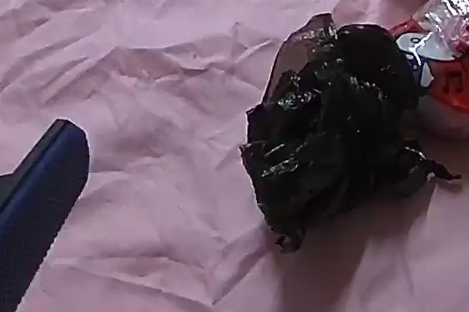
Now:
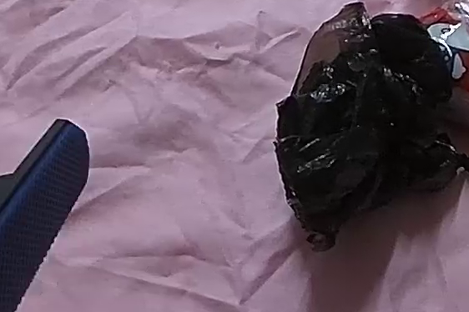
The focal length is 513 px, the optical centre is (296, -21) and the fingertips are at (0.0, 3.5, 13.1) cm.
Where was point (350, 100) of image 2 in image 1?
[316, 107]
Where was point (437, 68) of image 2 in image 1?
[403, 77]
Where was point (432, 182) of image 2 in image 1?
[400, 188]
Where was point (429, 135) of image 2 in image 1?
[397, 142]
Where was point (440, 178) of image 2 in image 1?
[408, 184]
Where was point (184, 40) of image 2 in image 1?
[162, 50]
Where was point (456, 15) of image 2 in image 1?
[425, 25]
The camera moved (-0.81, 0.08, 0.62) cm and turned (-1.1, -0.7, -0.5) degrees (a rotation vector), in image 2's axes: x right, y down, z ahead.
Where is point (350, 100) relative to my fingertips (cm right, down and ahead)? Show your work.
Match in image 1: (316, 107)
Lens distortion: small
Without the rotation = (316, 107) rotated by (1.1, 0.7, 0.5) degrees = (321, 97)
Disparity in x = 321 - 350 = -29 px
Pixels from centre = 321 - 296 = 25 px
Depth = (focal length · move right - pixels from centre · move ahead) / disparity = (513 · (-0.81) - 25 · 0.62) / (-29) = (-415.53 - 15.5) / (-29) = -431.03 / (-29) = 14.9 cm
Right of the camera = (x - centre x) · depth / focal length = (350 - 296) · 14.9 / 513 = 1.6 cm
Down from the camera = (y - centre y) · depth / focal length = (100 - (-21)) · 14.9 / 513 = 3.5 cm
Offset = (right, down, depth) - fingertips = (1.6, 3.5, 14.9) - (0.0, 3.5, 13.1) = (1.6, 0.0, 1.8) cm
Is that point where the fingertips would close? no
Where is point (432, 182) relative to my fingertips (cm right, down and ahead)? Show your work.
Match in image 1: (400, 188)
Lens distortion: too large to triangulate
Estimated depth ≈ 15.5 cm
Right of the camera ≈ 4.5 cm
Down from the camera ≈ 6.6 cm
Offset = (right, down, depth) - fingertips = (4.5, 6.6, 15.5) - (0.0, 3.5, 13.1) = (4.5, 3.1, 2.4) cm
Is that point where the fingertips would close? no
